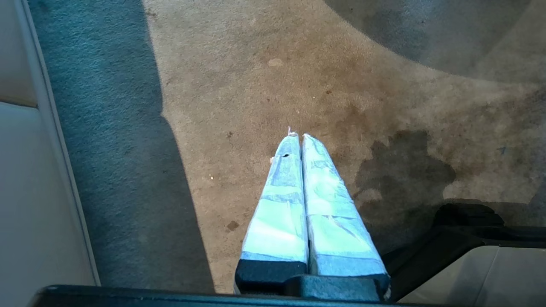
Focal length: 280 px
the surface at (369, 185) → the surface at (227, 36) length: 42.1 centimeters
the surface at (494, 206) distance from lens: 55.8 centimeters
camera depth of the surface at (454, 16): 54.2 centimeters
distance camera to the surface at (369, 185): 56.6 centimeters
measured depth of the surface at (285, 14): 55.5 centimeters
